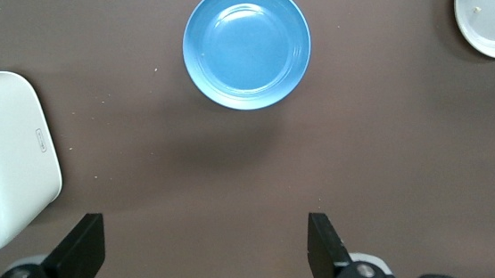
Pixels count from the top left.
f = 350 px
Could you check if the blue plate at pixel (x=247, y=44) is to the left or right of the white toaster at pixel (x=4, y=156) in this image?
right
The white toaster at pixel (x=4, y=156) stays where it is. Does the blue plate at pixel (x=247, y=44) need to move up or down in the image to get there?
down
